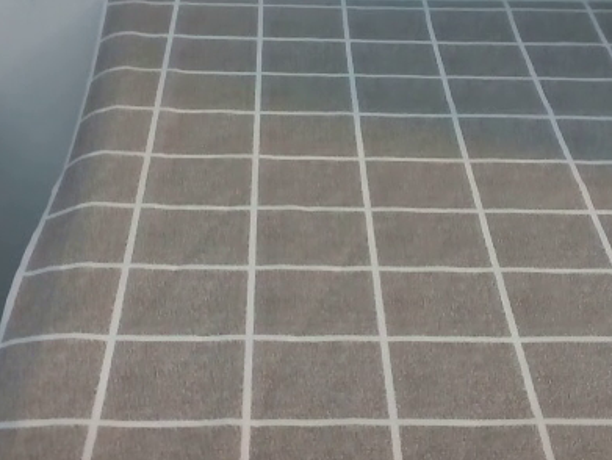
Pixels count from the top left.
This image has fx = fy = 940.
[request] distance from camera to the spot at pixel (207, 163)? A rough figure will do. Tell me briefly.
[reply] It's about 445 mm away.
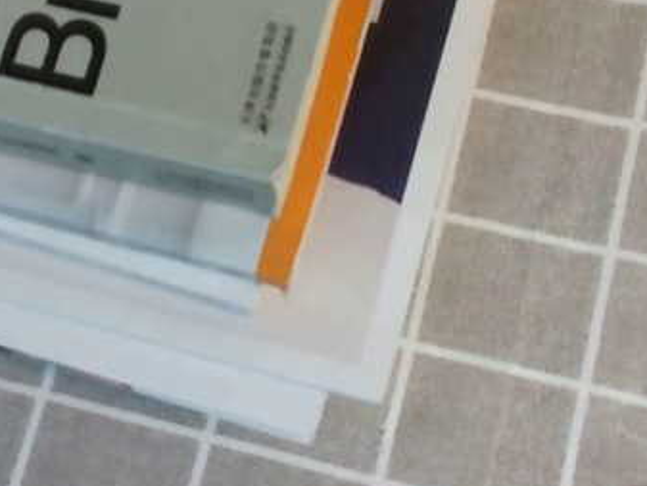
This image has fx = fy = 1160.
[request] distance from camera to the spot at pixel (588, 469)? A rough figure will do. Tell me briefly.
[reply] It's about 321 mm away.
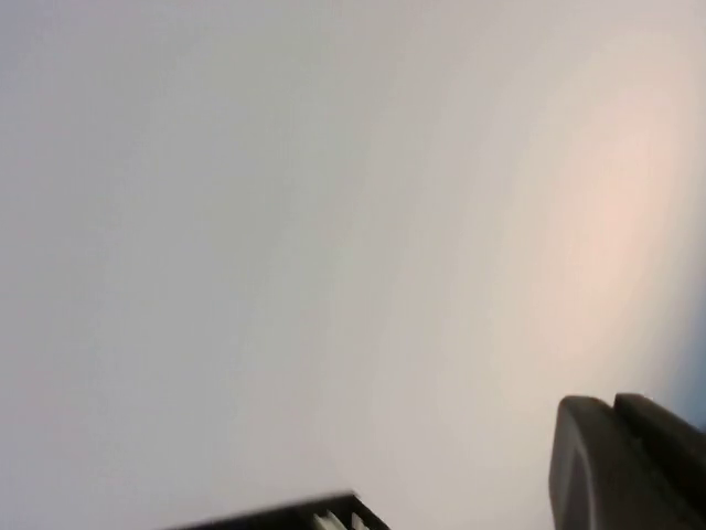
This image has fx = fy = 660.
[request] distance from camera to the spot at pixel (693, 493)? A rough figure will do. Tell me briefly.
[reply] It's about 85 mm away.
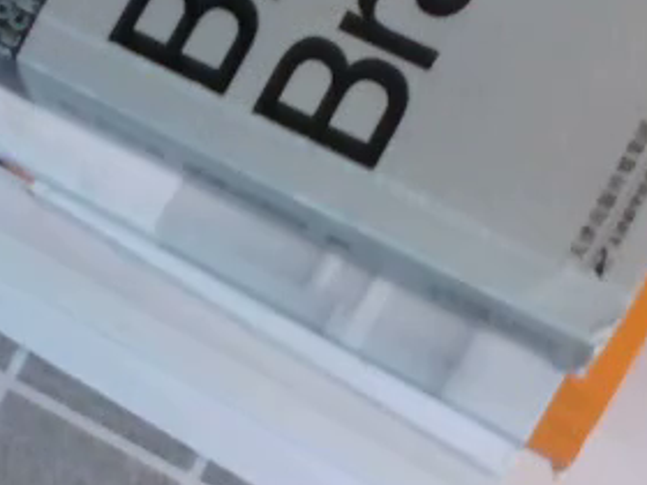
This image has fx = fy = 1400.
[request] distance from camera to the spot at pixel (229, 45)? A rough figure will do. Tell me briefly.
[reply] It's about 231 mm away.
